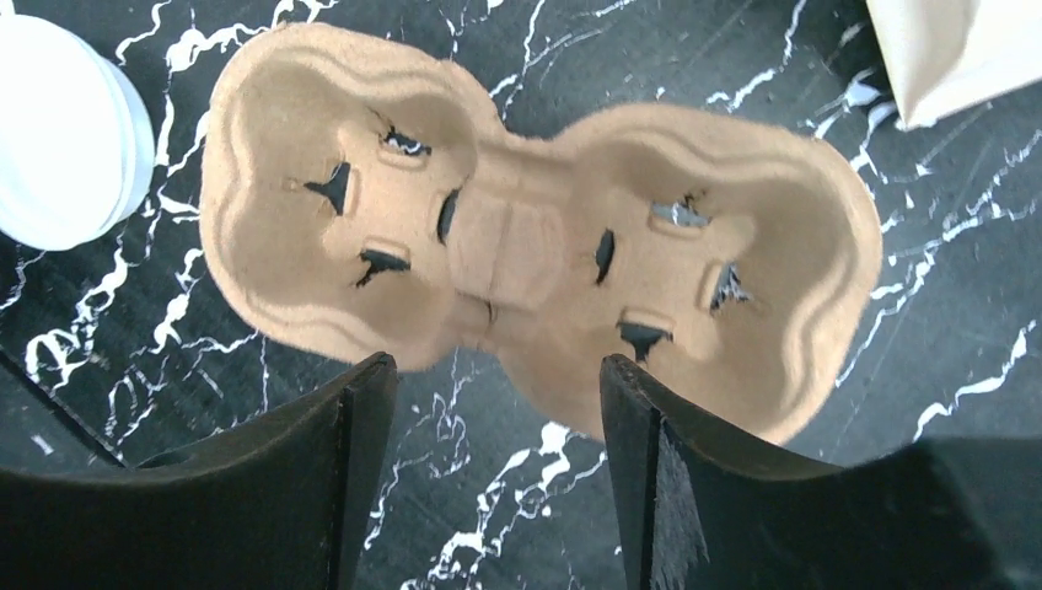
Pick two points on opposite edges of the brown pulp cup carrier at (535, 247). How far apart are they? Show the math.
Physical size ≈ 21.1 cm
Edge pixels: (203, 172), (856, 320)
Size in pixels = √((856 − 203)² + (320 − 172)²) = 670 px
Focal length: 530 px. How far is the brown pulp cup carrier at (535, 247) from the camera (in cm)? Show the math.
Depth = focal length × physical size / size in pixels = 530 × 21.1 / 670 = 16.7 cm
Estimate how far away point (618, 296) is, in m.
0.207
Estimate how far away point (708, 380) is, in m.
0.194
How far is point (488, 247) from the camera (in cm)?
16.5
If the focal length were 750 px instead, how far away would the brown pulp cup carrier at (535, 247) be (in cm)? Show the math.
Depth = focal length × physical size / size in pixels = 750 × 21.1 / 670 = 23.6 cm
